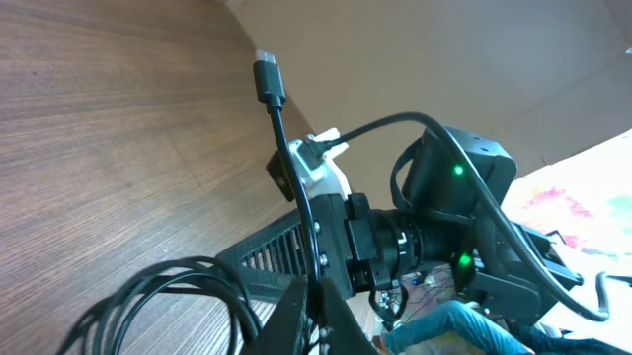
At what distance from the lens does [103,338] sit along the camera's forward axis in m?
0.27

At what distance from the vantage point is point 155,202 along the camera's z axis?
1.242 ft

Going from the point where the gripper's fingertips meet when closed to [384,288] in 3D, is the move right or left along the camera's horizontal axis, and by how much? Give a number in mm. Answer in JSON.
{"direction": "right", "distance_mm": 45}

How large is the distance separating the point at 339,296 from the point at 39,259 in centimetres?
30.3

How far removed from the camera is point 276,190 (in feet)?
1.95

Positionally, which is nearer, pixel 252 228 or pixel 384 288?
pixel 384 288

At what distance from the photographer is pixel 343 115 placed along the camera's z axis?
85.3 centimetres

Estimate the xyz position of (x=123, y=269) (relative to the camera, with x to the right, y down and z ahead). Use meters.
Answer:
(-0.190, 0.090, 0.313)

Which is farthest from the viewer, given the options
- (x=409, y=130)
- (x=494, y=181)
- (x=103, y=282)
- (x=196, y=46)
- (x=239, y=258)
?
(x=409, y=130)

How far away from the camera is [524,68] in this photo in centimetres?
69.3

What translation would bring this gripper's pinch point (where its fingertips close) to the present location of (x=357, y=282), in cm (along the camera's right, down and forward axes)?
(2.8, 3.5, 11.4)

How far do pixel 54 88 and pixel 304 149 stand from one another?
0.30 meters

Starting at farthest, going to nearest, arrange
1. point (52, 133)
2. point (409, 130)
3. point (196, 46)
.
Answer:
1. point (409, 130)
2. point (196, 46)
3. point (52, 133)

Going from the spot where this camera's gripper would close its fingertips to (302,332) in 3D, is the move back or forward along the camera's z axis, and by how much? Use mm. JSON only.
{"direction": "back", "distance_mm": 30}

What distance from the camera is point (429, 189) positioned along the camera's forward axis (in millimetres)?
246

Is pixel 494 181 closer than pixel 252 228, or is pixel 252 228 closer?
pixel 494 181

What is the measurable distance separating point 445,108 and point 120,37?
67.1 centimetres

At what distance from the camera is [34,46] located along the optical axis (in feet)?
1.16

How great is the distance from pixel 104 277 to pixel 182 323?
91 millimetres

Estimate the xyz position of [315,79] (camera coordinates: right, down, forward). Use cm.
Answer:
(-0.3, -26.2, 84.7)

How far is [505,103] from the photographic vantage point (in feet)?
2.38

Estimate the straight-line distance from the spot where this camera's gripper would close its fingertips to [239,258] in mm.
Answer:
109

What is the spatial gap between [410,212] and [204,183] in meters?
0.31

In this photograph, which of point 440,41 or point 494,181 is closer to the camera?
point 494,181

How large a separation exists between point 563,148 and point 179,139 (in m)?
0.80

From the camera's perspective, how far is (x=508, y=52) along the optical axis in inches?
27.31

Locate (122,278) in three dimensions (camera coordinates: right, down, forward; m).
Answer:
(-0.188, 0.098, 0.309)
